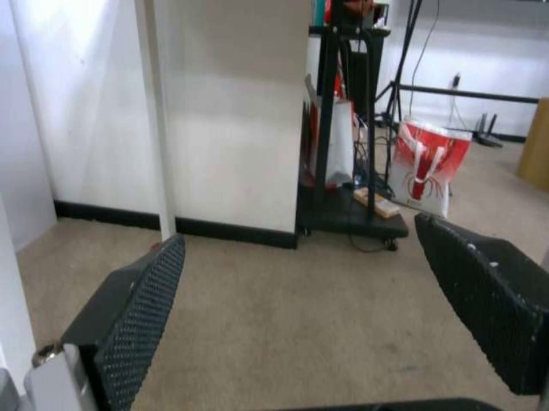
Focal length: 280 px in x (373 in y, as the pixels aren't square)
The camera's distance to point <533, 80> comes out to 262.8 cm.
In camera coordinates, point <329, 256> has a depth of 98.7 cm.
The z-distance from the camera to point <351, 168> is 114.1 cm.
